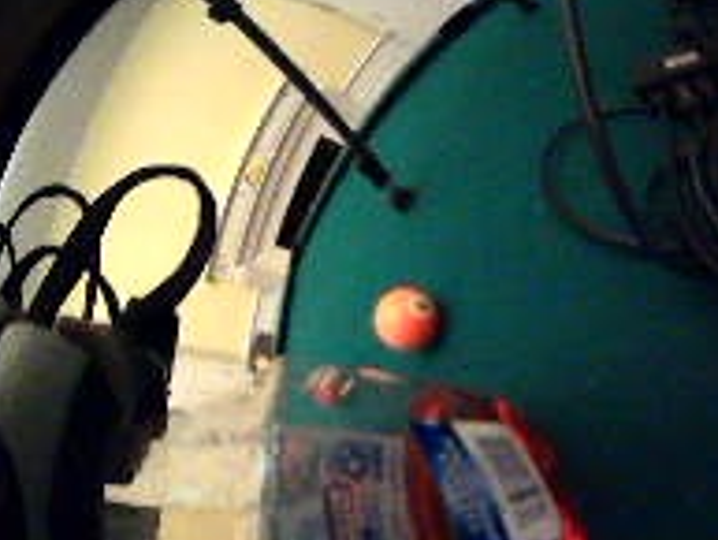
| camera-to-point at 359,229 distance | 594mm |
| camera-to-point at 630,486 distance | 65mm |
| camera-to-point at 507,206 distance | 227mm |
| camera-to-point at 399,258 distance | 379mm |
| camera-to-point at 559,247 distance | 165mm |
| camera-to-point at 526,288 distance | 181mm |
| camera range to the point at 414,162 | 452mm |
